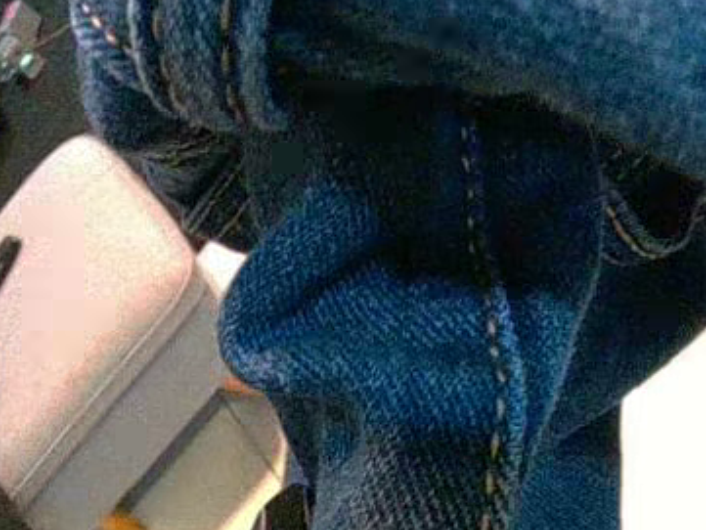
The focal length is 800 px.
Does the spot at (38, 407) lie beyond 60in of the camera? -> no
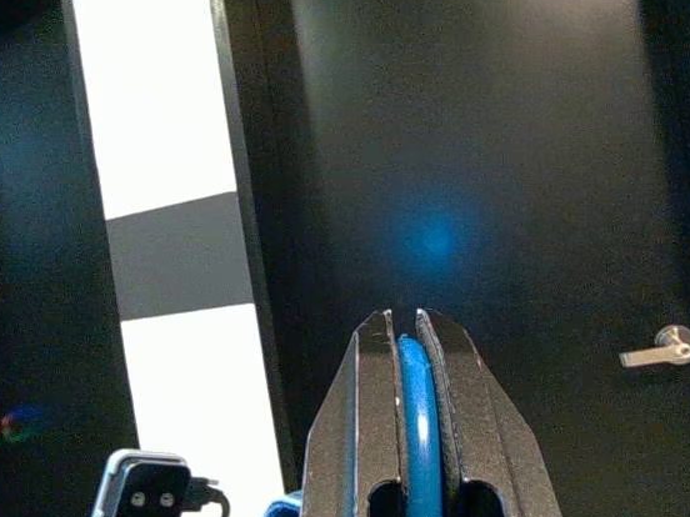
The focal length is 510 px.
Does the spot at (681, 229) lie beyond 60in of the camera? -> no
